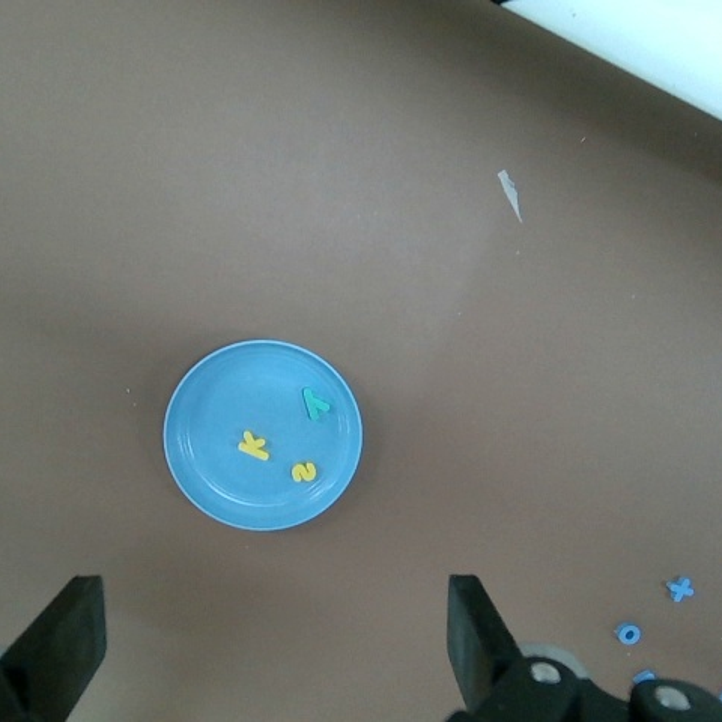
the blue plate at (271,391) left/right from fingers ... 0.03 m left
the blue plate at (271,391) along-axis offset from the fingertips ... 0.43 m
